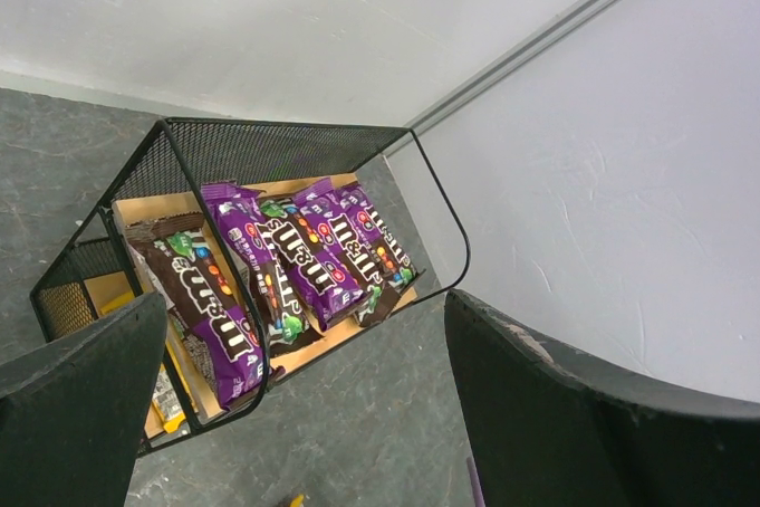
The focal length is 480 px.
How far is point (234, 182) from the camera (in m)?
0.351
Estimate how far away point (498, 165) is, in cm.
86.5
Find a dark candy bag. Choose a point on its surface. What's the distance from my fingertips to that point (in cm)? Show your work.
Where the fingertips would meet: at (302, 301), depth ≈ 14.9 cm
Dark candy bag: at (316, 200), depth ≈ 43.7 cm
Ahead = object depth − fingertip depth = 43.7 − 14.9 = 28.8 cm
Right of the fingertips ≈ 0.9 cm
Down from the fingertips ≈ -5.5 cm
Distance = √(ahead² + right² + down²) = √(28.8² + 0.9² + (-5.5)²) = 29.3 cm
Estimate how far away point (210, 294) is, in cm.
29.6
